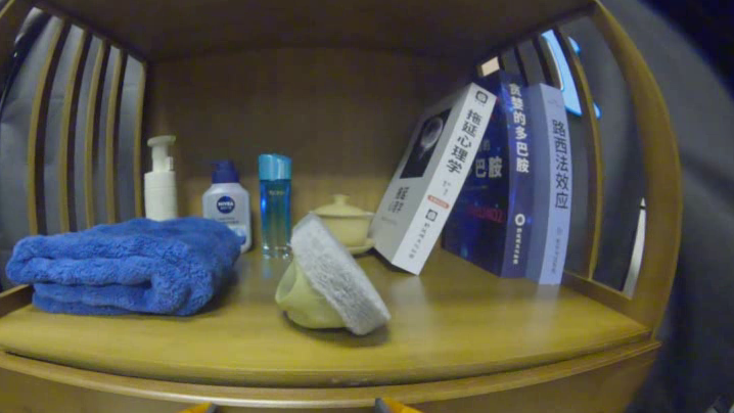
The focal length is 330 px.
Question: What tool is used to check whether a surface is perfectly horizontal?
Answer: A spirit level

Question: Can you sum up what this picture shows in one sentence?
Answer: A wooden shelf holds a folded blue towel, a few bottles, a pale lidded pot, a pale cup-like item with a grey fuzzy pad against it, and some leaning books with Chinese titles.

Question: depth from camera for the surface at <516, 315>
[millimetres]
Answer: 224

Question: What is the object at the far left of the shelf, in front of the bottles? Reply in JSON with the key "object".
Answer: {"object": "folded blue towel"}

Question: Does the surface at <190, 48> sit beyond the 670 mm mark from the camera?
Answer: No.

